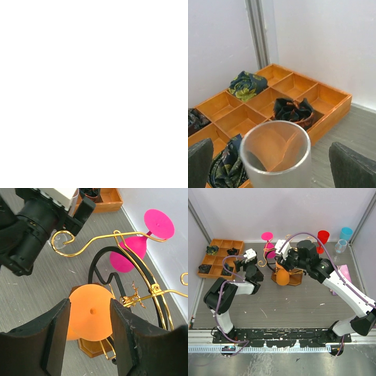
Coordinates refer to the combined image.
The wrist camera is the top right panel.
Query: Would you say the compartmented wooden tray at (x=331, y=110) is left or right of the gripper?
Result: Right
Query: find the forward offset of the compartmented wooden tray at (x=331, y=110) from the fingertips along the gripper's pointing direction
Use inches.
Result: Roughly 7.9 inches
